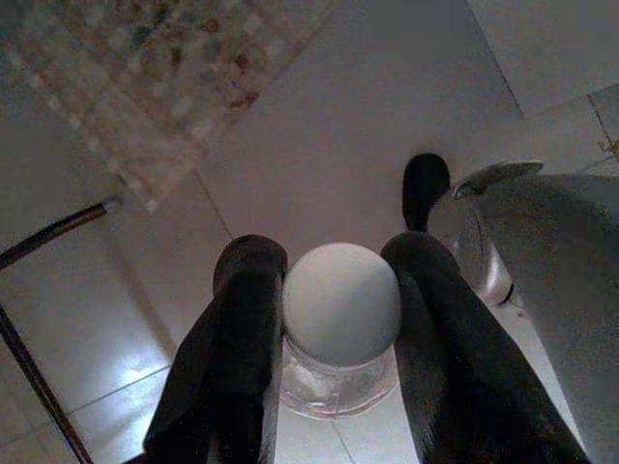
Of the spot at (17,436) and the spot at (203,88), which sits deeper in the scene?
The spot at (17,436).
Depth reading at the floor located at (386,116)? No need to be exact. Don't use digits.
Sixty-one centimetres.
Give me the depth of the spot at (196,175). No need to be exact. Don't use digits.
Sixty-seven centimetres.
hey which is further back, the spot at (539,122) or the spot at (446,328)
The spot at (539,122).
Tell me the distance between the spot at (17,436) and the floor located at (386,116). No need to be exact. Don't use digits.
Ninety-one centimetres.
